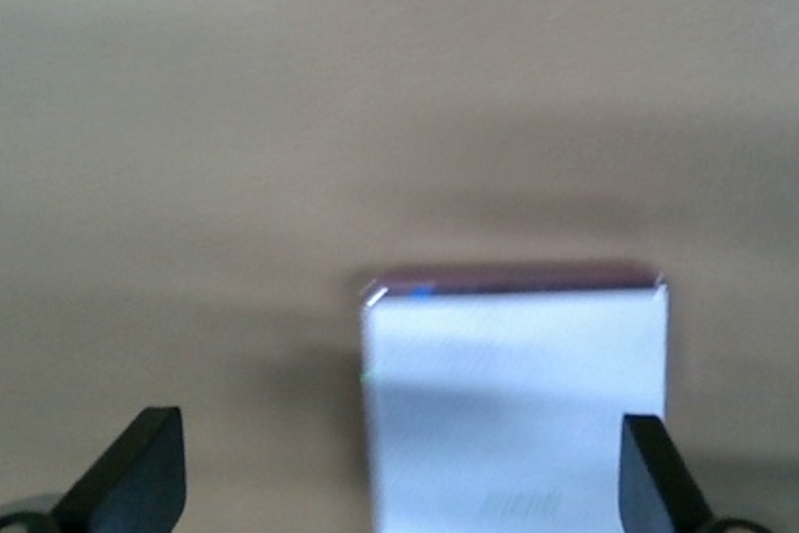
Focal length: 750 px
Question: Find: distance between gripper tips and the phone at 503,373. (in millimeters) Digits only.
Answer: 37

